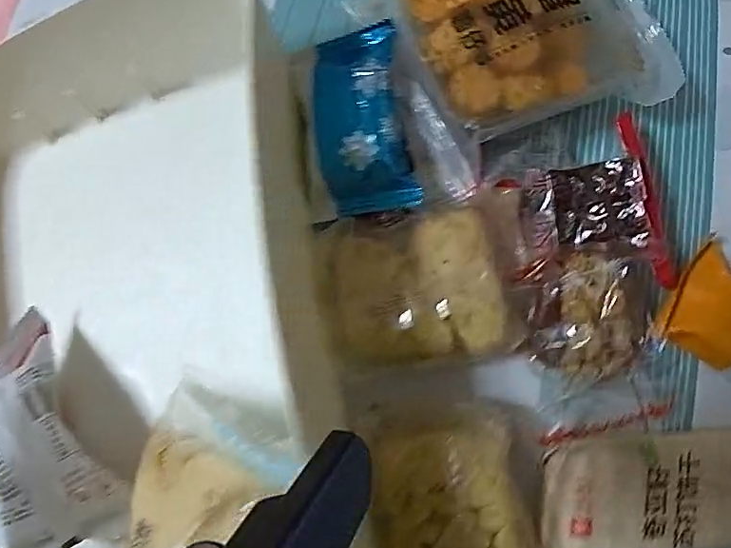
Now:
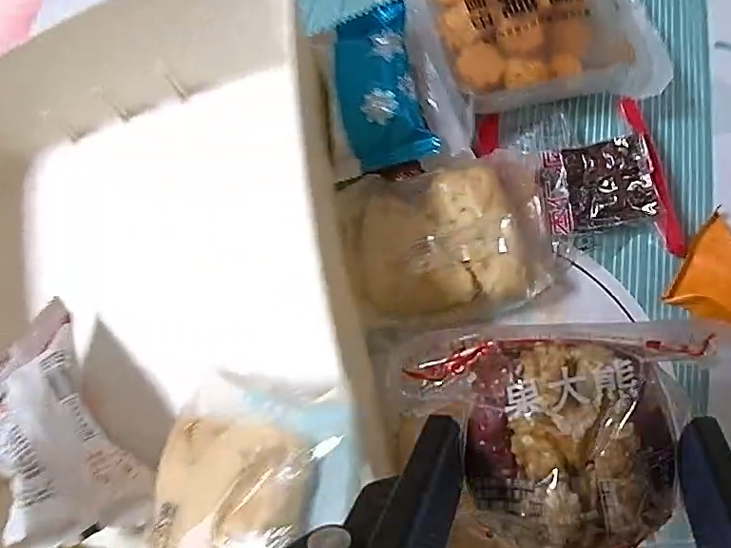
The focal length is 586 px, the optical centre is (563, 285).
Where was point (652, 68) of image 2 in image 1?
[659, 72]
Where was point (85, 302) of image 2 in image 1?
[63, 310]
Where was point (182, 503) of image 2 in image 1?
[156, 526]
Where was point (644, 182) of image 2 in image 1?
[635, 210]
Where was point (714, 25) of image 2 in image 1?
[724, 28]
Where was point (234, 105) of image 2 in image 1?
[209, 107]
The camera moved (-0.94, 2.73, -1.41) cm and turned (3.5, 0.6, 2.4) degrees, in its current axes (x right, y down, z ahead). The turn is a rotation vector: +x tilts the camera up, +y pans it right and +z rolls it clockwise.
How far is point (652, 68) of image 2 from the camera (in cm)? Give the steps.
Match in image 1: (659, 72)
Lens distortion: too large to triangulate
Estimated depth ≈ 25.9 cm
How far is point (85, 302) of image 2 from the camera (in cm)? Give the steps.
Match in image 1: (63, 310)
Lens distortion: too large to triangulate
Estimated depth ≈ 22.3 cm
